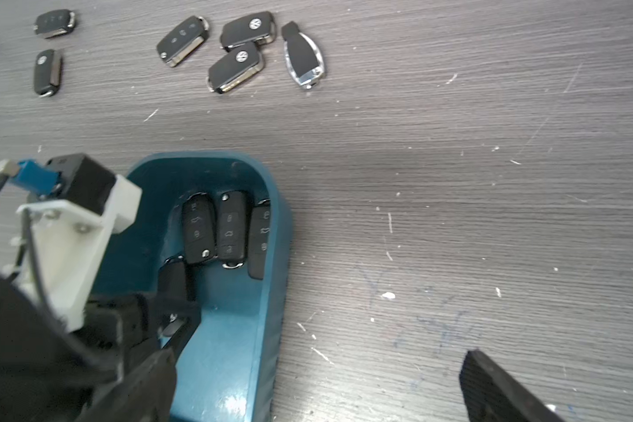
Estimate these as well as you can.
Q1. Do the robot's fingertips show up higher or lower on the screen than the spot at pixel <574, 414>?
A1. higher

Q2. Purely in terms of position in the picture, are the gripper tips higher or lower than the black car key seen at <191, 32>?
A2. lower

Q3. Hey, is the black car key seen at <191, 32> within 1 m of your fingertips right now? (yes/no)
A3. yes

